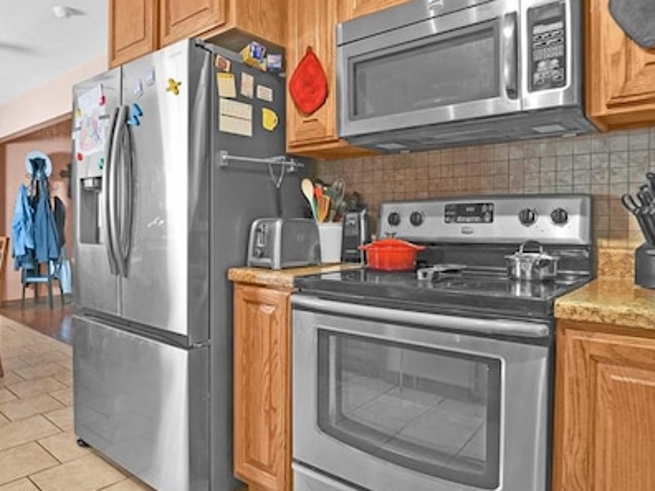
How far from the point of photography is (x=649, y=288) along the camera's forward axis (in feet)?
4.92

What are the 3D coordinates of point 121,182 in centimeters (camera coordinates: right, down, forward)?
(-86, -26, 196)

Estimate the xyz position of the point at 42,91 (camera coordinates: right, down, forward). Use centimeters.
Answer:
(-302, -163, 481)

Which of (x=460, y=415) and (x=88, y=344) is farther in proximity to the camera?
(x=88, y=344)

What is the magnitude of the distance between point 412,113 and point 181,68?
86 centimetres

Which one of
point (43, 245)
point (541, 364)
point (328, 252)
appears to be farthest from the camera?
point (43, 245)

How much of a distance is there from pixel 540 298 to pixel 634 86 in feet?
2.12

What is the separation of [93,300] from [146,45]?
4.07 ft

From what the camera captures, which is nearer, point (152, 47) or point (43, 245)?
point (152, 47)

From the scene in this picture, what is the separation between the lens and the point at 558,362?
1.31 meters

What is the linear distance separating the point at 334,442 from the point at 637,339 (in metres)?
0.88

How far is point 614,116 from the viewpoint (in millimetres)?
1542

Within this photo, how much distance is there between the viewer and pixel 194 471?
6.12 feet

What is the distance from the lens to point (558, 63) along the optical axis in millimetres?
1482

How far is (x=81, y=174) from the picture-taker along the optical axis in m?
2.22

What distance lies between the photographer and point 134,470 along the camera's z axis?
2036 millimetres

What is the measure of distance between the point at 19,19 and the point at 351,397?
10.7 ft

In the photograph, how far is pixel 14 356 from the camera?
369 centimetres

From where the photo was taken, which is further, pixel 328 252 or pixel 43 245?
pixel 43 245

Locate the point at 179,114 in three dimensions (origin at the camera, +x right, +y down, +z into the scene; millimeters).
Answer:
(-564, -496, 1806)

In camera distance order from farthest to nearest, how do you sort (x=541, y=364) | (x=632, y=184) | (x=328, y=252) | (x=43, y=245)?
(x=43, y=245) → (x=328, y=252) → (x=632, y=184) → (x=541, y=364)

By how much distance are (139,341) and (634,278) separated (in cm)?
171

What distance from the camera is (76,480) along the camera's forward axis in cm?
204
